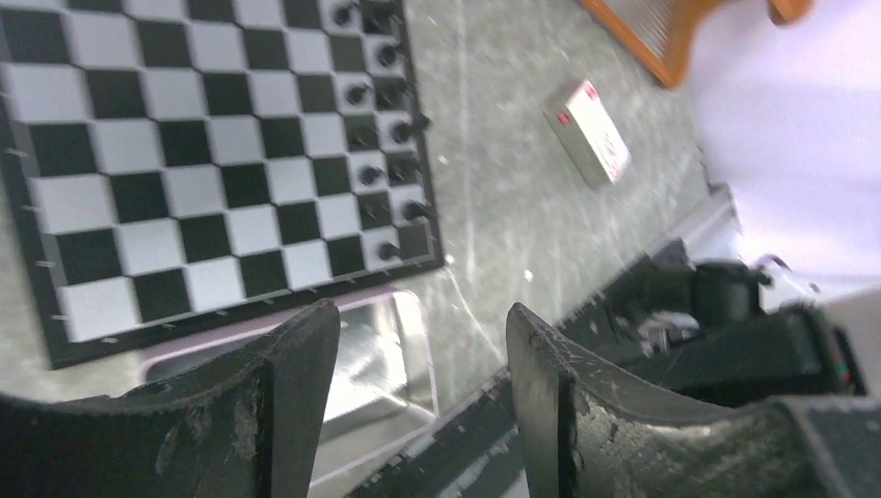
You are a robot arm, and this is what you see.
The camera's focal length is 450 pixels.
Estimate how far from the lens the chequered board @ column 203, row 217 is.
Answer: About 29.7 centimetres.
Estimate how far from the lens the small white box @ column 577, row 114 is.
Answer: About 48.6 centimetres.
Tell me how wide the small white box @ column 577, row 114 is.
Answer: About 6.1 centimetres.
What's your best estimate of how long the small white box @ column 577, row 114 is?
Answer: About 12.3 centimetres.
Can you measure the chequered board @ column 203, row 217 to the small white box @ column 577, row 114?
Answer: About 38.2 centimetres.
